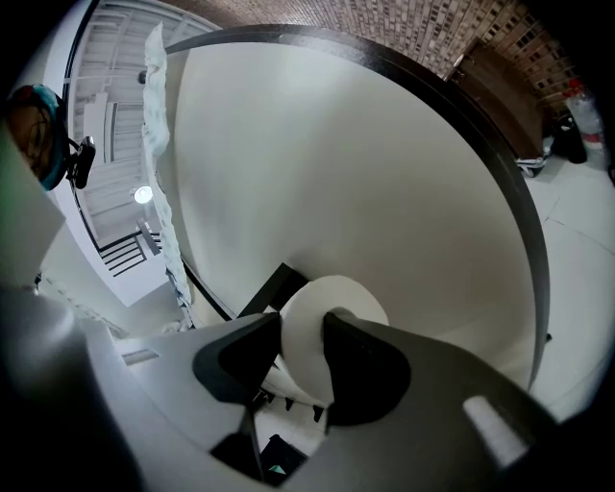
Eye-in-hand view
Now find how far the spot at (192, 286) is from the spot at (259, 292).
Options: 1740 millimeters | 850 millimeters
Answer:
850 millimeters
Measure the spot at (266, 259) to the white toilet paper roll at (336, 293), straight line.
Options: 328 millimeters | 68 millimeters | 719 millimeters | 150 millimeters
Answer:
150 millimeters
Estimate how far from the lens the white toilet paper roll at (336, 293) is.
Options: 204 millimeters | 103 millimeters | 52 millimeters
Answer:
103 millimeters
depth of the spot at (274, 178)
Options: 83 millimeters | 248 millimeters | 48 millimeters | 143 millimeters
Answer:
143 millimeters
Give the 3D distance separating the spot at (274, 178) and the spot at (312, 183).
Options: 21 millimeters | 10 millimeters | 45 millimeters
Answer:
45 millimeters
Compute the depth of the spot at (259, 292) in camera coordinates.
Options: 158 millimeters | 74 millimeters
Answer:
158 millimeters
